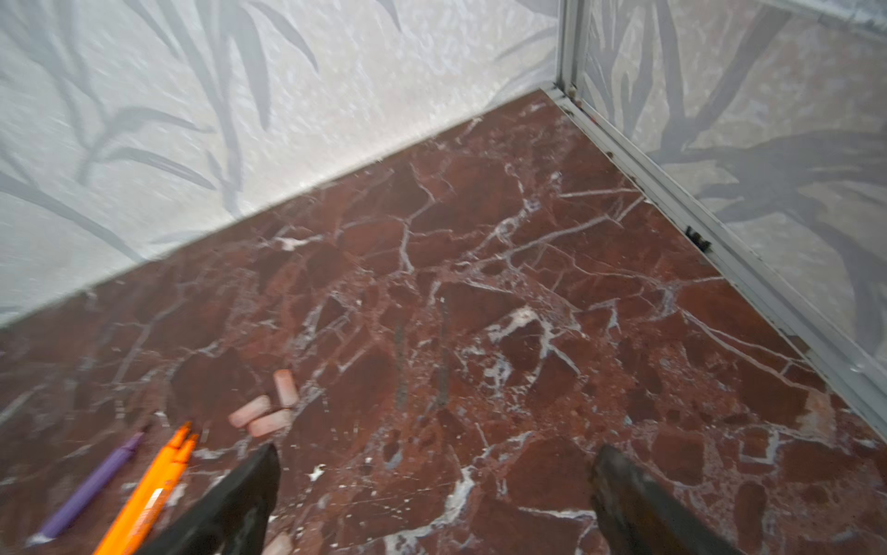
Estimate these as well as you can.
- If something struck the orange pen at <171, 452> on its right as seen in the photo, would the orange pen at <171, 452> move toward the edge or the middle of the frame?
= the edge
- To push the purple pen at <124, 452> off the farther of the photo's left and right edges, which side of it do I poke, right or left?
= left
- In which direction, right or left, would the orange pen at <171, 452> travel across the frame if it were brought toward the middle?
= right
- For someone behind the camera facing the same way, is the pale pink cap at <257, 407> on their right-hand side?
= no
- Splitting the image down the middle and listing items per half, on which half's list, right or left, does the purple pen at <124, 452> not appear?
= right
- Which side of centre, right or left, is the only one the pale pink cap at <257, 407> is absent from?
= right
